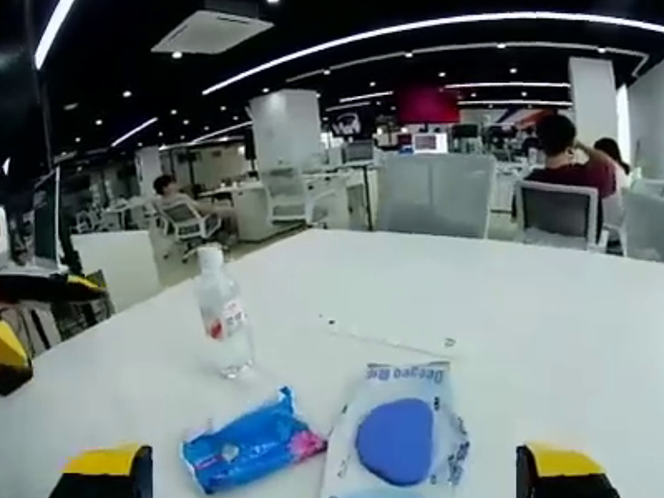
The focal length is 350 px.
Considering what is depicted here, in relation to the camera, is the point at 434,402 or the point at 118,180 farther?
the point at 118,180

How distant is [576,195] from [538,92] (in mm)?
4568

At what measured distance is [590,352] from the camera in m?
0.393

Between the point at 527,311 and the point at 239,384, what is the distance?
485 millimetres

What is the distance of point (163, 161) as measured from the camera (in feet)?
16.915

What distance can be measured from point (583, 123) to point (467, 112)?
1.966 m

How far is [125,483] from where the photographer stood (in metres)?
0.066

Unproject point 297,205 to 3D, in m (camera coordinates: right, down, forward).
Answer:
(-0.318, -0.420, 3.304)

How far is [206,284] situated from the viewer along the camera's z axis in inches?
16.79

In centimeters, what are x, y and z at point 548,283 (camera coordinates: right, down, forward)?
(46.1, 5.9, 64.4)

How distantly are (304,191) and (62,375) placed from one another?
2.961 metres

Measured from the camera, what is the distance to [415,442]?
294 millimetres

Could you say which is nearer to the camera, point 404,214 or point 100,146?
point 404,214

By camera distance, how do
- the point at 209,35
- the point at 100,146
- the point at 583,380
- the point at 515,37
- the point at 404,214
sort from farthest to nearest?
the point at 100,146 > the point at 515,37 > the point at 209,35 > the point at 404,214 > the point at 583,380

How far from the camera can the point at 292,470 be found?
0.289 meters

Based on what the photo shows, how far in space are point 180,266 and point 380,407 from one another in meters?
3.989

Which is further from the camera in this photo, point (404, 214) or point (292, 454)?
point (404, 214)

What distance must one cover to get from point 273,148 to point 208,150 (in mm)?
1102

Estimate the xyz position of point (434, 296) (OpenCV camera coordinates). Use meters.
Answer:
(0.194, 0.087, 0.642)

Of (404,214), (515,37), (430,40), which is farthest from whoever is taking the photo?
(430,40)

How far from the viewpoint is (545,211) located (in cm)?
160.1

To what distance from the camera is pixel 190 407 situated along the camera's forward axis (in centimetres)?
39.1

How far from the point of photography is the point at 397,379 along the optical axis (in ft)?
1.267
